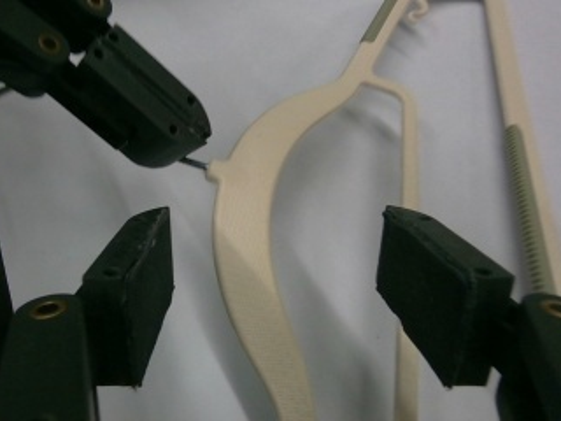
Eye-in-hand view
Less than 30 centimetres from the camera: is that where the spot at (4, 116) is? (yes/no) Yes
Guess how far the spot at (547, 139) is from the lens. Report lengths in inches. Approximately 7.4 inches
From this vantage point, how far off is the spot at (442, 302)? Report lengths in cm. Approximately 7.6 centimetres
